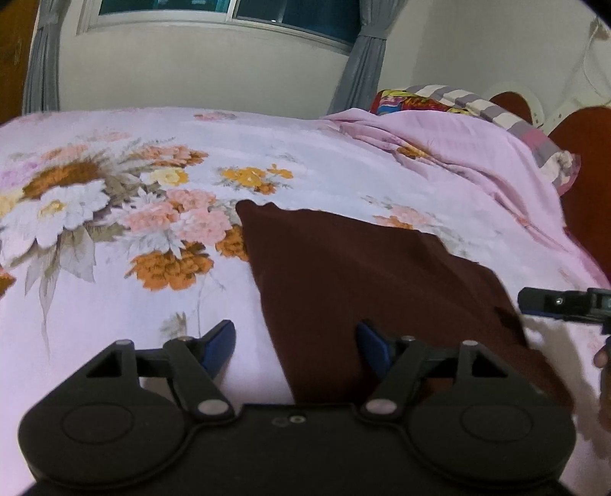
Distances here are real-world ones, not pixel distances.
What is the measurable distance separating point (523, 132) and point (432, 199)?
0.506 metres

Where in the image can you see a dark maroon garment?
(366, 282)

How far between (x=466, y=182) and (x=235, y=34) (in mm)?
1407

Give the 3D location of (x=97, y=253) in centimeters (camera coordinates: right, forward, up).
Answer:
(-15.8, 18.1, 0.3)

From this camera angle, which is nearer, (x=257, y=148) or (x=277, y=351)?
(x=277, y=351)

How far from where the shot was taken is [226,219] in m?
0.257

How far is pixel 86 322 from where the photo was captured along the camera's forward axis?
0.133 meters

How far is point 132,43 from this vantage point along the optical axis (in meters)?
0.978

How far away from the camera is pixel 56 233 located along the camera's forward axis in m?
0.183

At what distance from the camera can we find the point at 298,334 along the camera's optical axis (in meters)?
0.155

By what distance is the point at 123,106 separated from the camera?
3.842 ft

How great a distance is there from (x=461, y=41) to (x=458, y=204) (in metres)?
1.461

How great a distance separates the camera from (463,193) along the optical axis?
1.751 feet

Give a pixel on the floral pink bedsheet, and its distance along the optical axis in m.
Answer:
[114,290], 0.159 m

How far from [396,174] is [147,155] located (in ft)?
1.502

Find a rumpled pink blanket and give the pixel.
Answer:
[458, 152]

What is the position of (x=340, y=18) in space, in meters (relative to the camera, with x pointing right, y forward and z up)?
(0.247, 1.243, 1.447)

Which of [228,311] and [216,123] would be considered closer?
[228,311]

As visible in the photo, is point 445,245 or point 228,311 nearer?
point 228,311

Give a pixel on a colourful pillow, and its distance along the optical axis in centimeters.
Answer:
[412, 101], 75.0 centimeters

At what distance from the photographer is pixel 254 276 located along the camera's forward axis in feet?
0.645
